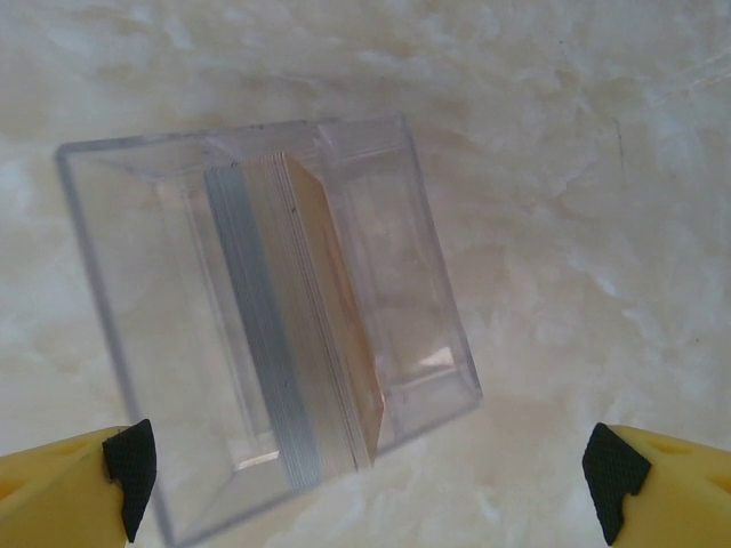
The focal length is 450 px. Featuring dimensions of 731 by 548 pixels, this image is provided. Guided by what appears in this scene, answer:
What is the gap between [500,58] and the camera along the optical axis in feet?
0.70

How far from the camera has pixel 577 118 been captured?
0.22m

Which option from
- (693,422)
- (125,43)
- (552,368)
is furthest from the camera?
(693,422)

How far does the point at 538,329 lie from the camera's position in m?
0.21

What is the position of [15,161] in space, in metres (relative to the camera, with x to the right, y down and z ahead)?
(-0.125, -0.042, 0.158)

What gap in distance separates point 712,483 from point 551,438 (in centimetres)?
15.4

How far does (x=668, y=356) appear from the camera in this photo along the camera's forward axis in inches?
9.09

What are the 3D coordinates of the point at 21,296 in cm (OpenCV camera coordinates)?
(-12.1, 0.6, 15.6)

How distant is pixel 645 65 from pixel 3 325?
12.48 inches

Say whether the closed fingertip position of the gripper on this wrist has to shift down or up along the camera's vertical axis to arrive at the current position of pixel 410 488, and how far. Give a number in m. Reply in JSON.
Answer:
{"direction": "down", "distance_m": 0.053}

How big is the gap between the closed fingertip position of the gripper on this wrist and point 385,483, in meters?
0.11

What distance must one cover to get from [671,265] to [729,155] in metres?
0.08

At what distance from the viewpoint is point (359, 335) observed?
0.617 ft

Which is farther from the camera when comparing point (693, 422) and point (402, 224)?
point (693, 422)

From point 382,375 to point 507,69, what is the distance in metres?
0.16

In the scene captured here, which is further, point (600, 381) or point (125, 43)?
point (600, 381)

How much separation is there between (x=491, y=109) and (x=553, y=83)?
0.04 metres

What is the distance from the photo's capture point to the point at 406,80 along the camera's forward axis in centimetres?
20.0

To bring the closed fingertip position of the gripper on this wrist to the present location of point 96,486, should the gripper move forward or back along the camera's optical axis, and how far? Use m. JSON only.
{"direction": "back", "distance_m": 0.017}

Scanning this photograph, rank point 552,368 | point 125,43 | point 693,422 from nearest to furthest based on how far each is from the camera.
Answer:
point 125,43 < point 552,368 < point 693,422

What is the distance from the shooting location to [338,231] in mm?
188

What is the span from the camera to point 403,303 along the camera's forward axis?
194 mm

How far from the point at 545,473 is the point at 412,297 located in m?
0.10

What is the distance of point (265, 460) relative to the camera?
175mm

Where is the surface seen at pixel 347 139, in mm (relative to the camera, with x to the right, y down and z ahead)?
(-8, -59, 192)

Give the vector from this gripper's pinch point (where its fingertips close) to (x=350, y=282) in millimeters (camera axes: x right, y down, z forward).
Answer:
(-7, -34, 95)
